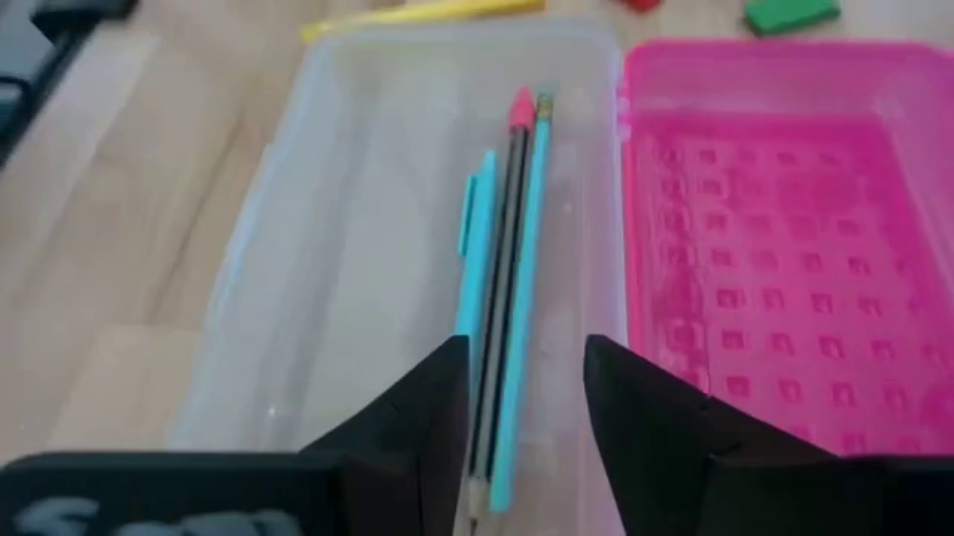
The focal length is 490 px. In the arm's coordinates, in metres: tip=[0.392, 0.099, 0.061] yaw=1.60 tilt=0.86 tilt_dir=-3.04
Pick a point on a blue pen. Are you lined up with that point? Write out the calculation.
Blue pen: at (517, 344)
Where the gripper would land, going straight down: (525, 414)
Error right in the picture: about -0.002 m
Error up in the picture: about 0.023 m
Picture right, in the arm's axes = (cos(yaw), sin(yaw)) = (cos(1.60), sin(1.60)) = (-0.029, 1.000)
Picture up, in the arm's axes = (-sin(yaw), cos(yaw)) = (-1.000, -0.029)
Move = error right * picture right + error up * picture up = -0.002 * (-0.029, 1.000) + 0.023 * (-1.000, -0.029) = (-0.023, -0.003) m
Goal = tip + move = (0.392, 0.099) + (-0.023, -0.003) = (0.369, 0.096) m
Length of the move = sqrt((-0.023)^2 + (-0.003)^2) = 0.023 m
Lined up (within 0.02 m)? 0.023 >= 0.02, so no
